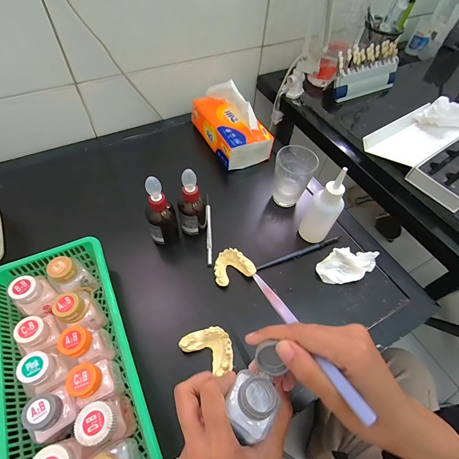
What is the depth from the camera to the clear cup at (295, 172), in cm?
48.5
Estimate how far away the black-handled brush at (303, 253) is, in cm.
45.0
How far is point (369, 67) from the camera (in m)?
0.57
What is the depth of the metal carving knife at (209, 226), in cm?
47.0
